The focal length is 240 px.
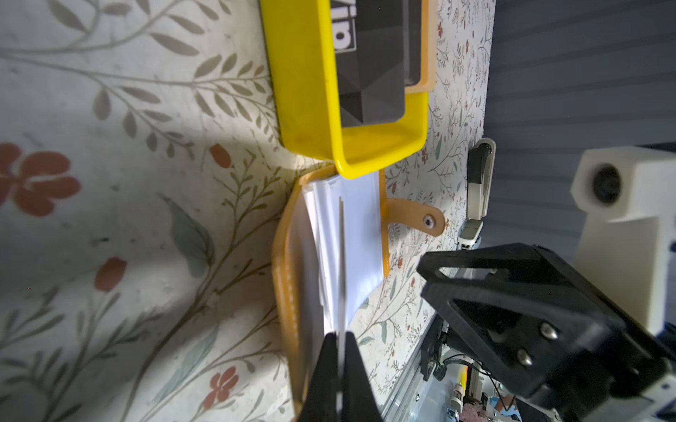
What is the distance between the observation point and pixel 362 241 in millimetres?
166

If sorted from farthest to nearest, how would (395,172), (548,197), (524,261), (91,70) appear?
(548,197) > (395,172) > (524,261) > (91,70)

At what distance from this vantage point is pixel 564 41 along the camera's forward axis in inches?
18.16

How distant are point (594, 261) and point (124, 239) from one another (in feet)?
0.794

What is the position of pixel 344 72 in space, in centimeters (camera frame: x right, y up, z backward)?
(0.3, 5.5, -10.1)

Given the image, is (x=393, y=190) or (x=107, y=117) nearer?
(x=107, y=117)

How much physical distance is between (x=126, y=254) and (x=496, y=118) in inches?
27.11

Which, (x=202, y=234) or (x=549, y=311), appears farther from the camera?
(x=549, y=311)

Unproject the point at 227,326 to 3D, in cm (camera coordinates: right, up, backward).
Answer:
(-4.9, -4.7, -10.4)

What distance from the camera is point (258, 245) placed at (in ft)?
0.366

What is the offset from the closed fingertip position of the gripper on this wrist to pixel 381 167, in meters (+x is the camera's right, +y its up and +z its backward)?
(0.021, 0.070, -0.018)

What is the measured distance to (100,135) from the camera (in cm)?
6.6

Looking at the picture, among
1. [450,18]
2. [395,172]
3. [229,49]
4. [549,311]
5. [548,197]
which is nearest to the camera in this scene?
[229,49]

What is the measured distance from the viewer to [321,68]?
77 millimetres

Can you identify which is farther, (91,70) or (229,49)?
(229,49)

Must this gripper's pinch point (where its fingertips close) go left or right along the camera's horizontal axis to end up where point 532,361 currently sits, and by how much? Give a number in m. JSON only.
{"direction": "right", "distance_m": 0.110}

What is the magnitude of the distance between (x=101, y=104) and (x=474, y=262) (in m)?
0.199

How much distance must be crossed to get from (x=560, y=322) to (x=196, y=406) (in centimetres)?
17.5

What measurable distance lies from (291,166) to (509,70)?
0.630 metres

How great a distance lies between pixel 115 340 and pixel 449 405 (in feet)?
2.536

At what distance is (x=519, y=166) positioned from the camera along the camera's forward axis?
21.84 inches

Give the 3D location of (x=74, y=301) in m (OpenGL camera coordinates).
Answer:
(-0.074, -0.024, -0.066)

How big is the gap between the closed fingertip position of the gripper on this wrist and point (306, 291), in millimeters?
29

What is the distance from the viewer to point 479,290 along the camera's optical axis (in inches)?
5.37

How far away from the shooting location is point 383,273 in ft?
0.673

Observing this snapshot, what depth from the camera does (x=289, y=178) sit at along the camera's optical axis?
0.399 feet

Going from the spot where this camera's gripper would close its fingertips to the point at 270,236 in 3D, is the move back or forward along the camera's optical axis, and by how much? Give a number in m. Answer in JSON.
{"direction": "forward", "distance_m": 0.022}
